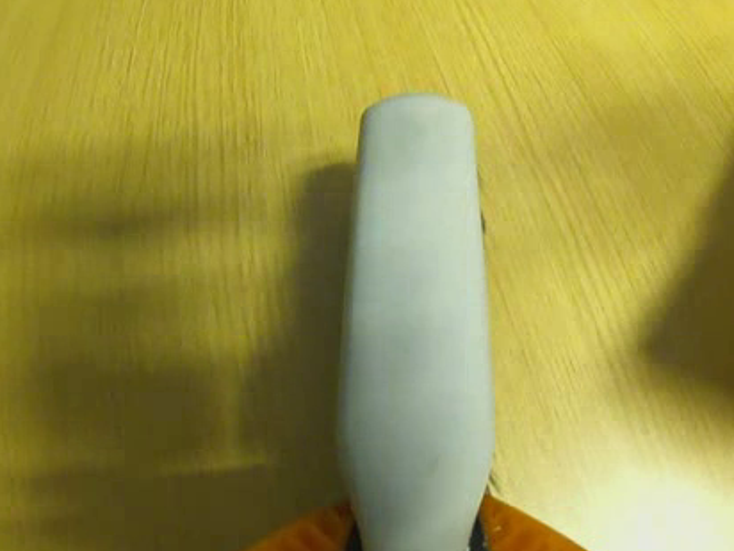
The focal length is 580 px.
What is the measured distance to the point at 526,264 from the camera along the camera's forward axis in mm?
189

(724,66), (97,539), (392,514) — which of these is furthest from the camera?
(724,66)

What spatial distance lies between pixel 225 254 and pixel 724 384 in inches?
7.17

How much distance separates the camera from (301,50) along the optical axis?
9.11 inches

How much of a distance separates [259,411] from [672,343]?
0.14 meters

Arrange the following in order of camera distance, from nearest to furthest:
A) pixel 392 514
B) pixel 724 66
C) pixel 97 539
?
pixel 392 514, pixel 97 539, pixel 724 66

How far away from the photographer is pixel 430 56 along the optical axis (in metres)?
0.23

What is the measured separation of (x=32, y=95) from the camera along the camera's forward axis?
9.06 inches

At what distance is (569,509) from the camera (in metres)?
0.16

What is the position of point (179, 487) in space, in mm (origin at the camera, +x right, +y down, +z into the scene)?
(-60, 76, 163)

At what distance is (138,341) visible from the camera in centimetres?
18.1

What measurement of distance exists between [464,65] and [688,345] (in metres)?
0.16

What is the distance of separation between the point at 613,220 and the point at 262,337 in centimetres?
13.3

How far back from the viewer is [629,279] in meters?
0.18

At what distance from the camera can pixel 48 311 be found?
0.19m

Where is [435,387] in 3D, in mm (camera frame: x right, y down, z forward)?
(13, 25, 110)

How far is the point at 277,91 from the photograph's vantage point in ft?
0.73

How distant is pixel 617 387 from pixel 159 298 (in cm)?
15.7

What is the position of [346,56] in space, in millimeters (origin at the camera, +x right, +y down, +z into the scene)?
(-10, -107, 229)

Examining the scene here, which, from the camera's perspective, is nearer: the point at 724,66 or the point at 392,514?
the point at 392,514

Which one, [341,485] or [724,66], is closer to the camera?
[341,485]

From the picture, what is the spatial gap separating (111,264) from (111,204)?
1.14 inches
